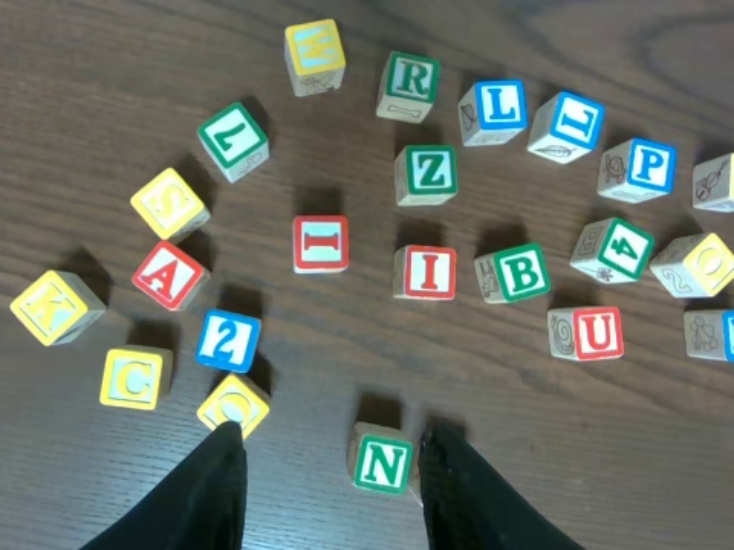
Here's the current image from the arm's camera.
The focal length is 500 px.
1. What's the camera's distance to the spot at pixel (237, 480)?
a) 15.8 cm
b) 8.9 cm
b
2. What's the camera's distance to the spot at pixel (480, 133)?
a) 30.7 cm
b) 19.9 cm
a
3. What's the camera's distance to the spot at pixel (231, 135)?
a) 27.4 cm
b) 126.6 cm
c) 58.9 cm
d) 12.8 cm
a
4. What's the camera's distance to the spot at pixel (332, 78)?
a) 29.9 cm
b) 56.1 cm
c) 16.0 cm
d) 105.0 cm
a
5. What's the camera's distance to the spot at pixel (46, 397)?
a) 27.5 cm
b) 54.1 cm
a
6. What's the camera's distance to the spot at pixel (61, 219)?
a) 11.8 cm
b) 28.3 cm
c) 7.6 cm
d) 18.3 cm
b
